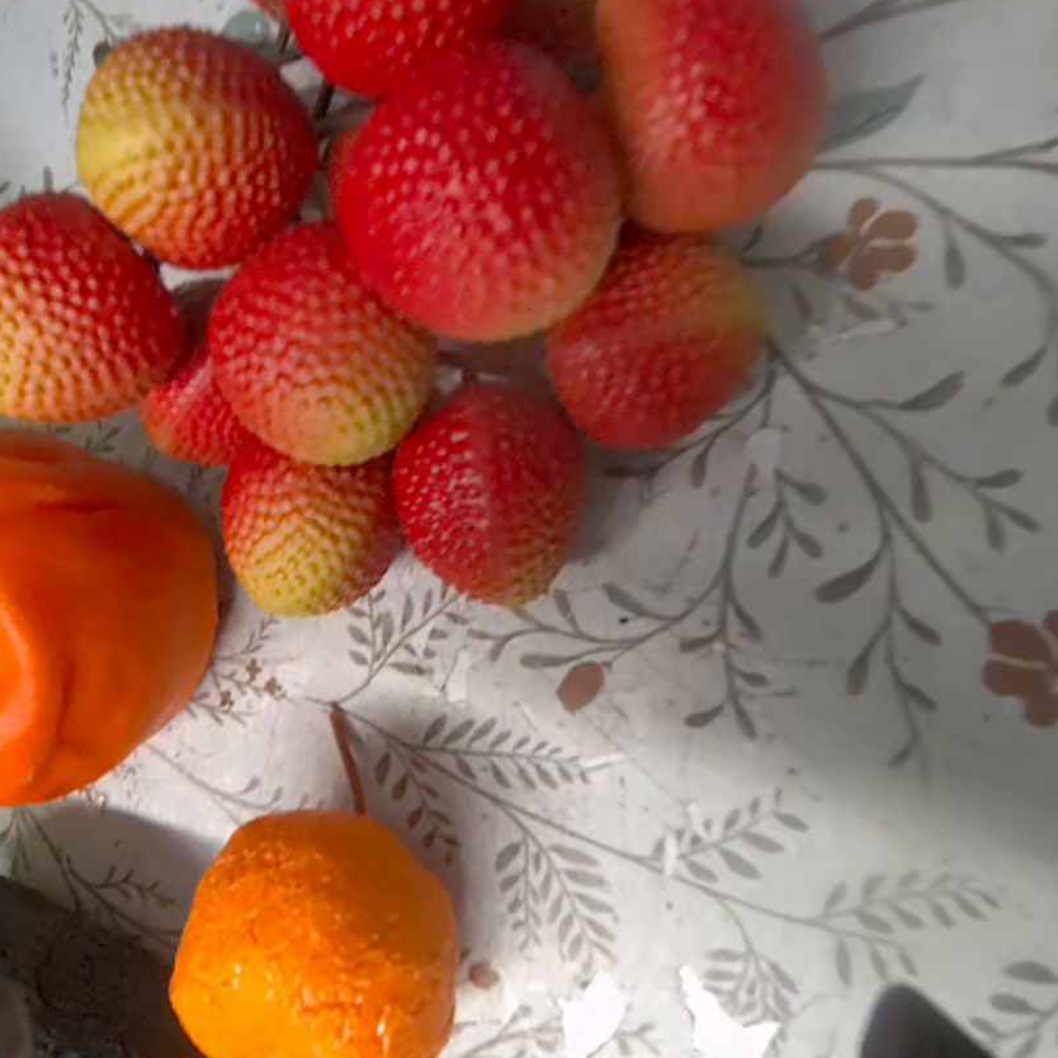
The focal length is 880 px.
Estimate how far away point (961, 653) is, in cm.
15.2
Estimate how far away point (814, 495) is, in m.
0.16
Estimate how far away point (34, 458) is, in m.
0.17
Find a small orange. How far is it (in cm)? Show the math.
Position in the image: (312, 952)
Opposite edges: (226, 846), (451, 1033)
Apparent size = sqrt((451 - 226)^2 + (1033 - 846)^2) = 293 px
Physical size: about 5.1 cm
Depth = focal length * physical size / apparent size = 880 * 5.1 / 293 = 15.3 cm
